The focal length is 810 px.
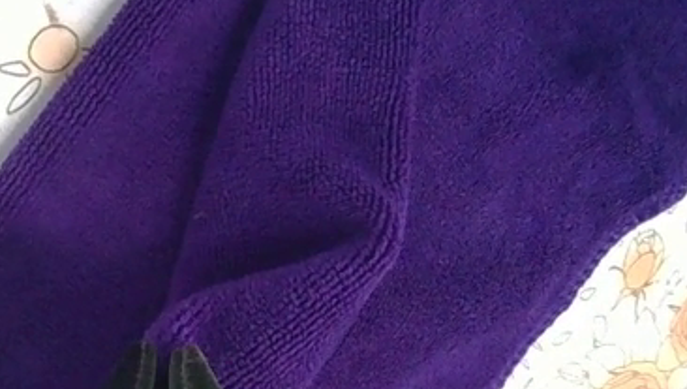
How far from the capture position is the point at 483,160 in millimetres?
215

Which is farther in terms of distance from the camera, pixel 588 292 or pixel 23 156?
pixel 588 292

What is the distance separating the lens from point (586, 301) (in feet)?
0.88

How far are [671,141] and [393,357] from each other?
0.09 m

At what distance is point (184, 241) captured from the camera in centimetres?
17.7

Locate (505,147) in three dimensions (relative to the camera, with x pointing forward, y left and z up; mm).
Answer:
(217, -39, 11)

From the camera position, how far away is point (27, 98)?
0.17 m

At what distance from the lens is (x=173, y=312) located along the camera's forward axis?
0.16 m

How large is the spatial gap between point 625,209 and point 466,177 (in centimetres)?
5.2

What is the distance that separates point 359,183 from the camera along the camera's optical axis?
174mm

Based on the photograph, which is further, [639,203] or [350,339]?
[639,203]

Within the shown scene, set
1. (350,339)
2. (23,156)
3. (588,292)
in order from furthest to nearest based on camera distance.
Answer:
(588,292) > (350,339) > (23,156)

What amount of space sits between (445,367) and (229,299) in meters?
0.08

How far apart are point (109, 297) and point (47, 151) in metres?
0.04

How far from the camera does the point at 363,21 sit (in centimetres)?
17.5

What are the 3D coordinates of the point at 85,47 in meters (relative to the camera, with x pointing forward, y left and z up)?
(0.172, 0.056, 0.032)

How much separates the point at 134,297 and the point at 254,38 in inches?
2.50

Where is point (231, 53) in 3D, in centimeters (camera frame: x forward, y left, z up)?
(17.9, 2.5, 3.1)

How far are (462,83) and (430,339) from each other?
0.212 ft

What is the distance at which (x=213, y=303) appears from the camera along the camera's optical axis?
0.16 m

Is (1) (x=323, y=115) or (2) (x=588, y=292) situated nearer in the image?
(1) (x=323, y=115)

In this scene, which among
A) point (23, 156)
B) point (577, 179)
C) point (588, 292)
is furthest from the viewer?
point (588, 292)

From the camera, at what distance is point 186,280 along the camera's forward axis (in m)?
0.17
